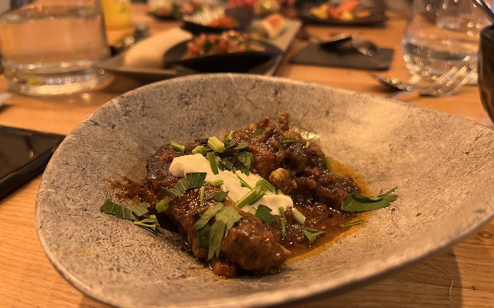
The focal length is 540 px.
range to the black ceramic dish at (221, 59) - 53.2 cm
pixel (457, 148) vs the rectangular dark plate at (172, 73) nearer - Pixel (457, 148)
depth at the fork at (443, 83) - 56.4 cm
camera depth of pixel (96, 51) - 58.4 cm
